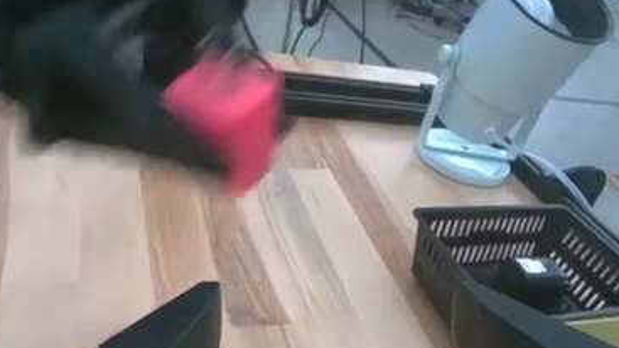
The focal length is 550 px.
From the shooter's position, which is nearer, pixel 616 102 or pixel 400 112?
pixel 400 112

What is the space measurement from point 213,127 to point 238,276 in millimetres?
197

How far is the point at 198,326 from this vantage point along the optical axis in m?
0.09

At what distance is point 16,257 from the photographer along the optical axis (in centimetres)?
33.2

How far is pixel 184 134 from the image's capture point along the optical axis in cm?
19.6

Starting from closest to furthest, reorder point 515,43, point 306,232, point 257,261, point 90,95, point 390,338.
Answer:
point 90,95
point 390,338
point 257,261
point 306,232
point 515,43

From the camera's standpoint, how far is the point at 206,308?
9.0 centimetres

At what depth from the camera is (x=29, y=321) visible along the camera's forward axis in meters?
0.29

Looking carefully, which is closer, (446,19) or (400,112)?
(400,112)

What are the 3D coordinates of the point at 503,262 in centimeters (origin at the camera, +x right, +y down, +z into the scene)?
(14.8, 6.8, 42.3)

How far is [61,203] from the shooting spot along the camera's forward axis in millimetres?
387

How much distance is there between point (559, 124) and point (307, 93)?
311.3 cm

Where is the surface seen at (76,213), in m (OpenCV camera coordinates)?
(-0.165, 0.028, 0.380)

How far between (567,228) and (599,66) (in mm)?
4759

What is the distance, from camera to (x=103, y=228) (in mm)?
375

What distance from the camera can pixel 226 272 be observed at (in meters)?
0.37

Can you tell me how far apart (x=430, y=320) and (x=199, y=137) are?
0.824 ft

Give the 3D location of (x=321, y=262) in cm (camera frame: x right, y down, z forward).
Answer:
(0.8, 6.6, 40.6)

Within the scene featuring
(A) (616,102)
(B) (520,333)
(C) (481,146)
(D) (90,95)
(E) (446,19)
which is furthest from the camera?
(E) (446,19)

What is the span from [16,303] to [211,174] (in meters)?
0.18

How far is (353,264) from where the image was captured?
41.4cm

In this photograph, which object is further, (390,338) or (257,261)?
(257,261)

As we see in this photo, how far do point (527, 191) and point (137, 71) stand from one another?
1.605 feet
